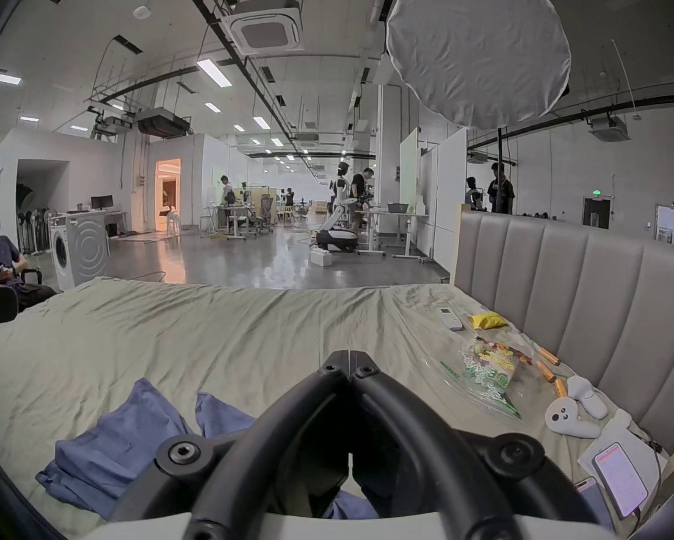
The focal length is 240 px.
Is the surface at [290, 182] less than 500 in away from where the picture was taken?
Yes
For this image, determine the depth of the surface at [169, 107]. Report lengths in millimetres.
About 4880 mm
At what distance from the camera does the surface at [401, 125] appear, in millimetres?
About 5304 mm
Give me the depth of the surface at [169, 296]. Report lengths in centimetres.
About 83.7 cm
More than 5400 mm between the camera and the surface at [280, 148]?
Yes
